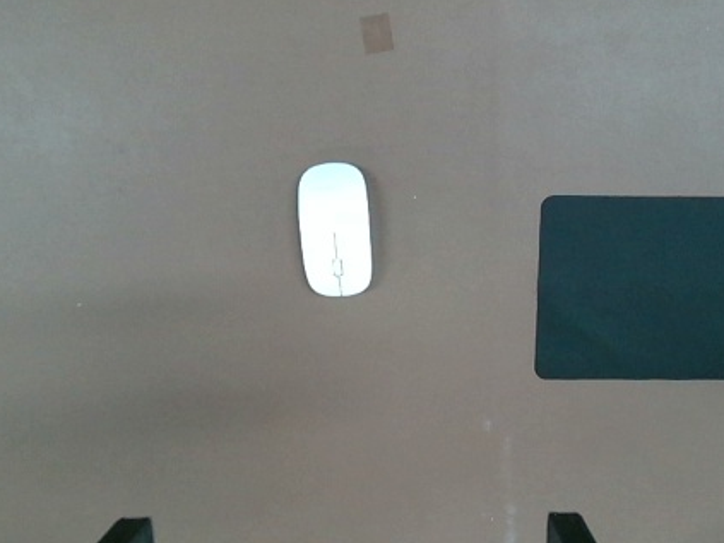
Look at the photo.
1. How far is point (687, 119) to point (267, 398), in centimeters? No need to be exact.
43 cm
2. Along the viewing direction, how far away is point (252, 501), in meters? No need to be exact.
0.62 m
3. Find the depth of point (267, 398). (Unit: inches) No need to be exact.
24 in
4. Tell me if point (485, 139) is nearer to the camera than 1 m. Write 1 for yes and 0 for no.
1
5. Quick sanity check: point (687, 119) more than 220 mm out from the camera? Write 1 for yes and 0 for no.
1
